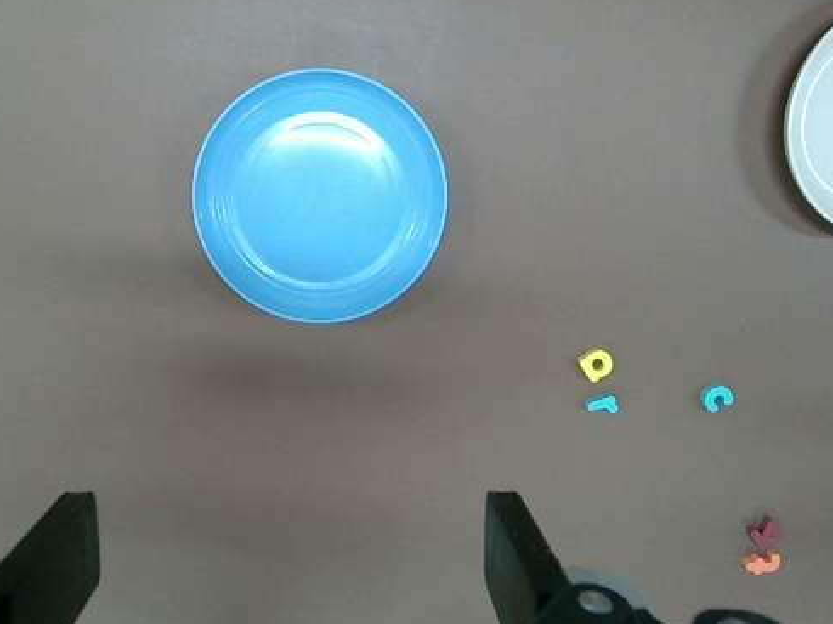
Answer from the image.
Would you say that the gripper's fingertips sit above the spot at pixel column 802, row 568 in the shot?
yes

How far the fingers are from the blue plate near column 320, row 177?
roughly 15.1 inches

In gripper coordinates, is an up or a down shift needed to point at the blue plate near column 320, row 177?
up

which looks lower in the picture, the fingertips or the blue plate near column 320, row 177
the fingertips

